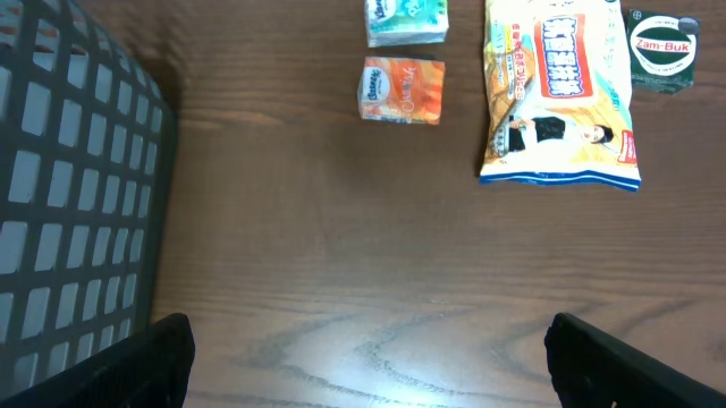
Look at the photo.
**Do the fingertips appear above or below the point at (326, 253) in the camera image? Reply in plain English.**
In the camera image, the fingertips are below the point at (326, 253).

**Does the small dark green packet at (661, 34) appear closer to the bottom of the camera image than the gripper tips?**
No.

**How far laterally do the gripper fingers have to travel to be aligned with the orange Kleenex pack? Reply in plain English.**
The lateral offset of the orange Kleenex pack from the gripper fingertips is 3.2 cm right.

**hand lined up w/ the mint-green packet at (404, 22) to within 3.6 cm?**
no

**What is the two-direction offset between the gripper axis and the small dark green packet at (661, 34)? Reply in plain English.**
To center the small dark green packet at (661, 34) on the tool axis, the gripper moves 26.1 cm right and 6.5 cm up.

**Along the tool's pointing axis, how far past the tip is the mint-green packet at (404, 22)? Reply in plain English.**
The forward offset of the mint-green packet at (404, 22) from the gripper's fingertips along the gripper's pointing direction is 29.7 cm.

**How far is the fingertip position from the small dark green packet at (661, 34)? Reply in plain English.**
Distance from the claw tips to the small dark green packet at (661, 34) is estimated at 39.2 cm.

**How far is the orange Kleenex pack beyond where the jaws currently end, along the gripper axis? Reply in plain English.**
The approach-axis offset between the TCP and the orange Kleenex pack is 27.0 cm.

